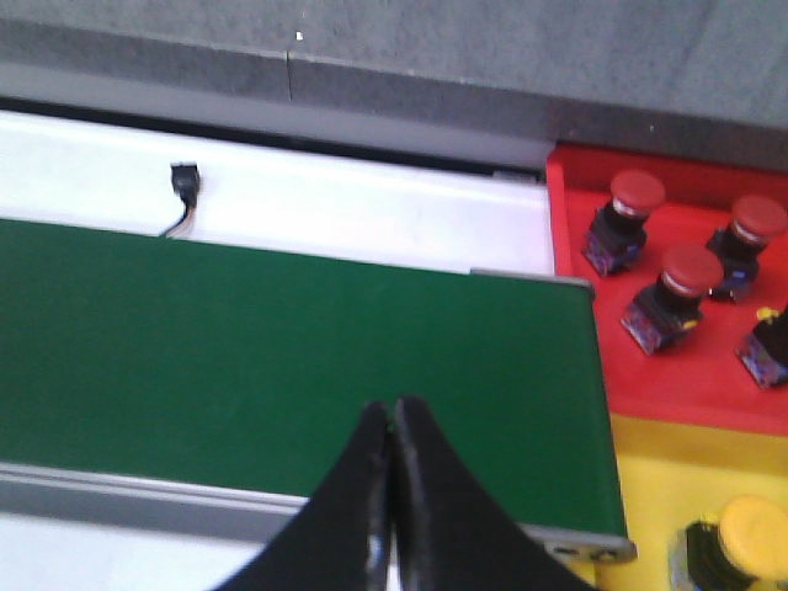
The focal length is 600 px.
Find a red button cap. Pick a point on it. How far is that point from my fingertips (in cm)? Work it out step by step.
Where the fingertips would meet: at (405, 447), depth ≈ 11.7 cm
Red button cap: at (693, 267), depth ≈ 38.2 cm
Ahead = object depth − fingertip depth = 38.2 − 11.7 = 26.5 cm
Right of the fingertips ≈ 18.7 cm
Down from the fingertips ≈ -4.0 cm
Distance = √(ahead² + right² + down²) = √(26.5² + 18.7² + (-4.0)²) = 32.7 cm
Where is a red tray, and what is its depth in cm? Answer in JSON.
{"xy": [693, 382], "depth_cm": 41.8}
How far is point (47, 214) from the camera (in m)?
0.478
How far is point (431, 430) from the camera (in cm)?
9.8
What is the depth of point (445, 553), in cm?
6.6
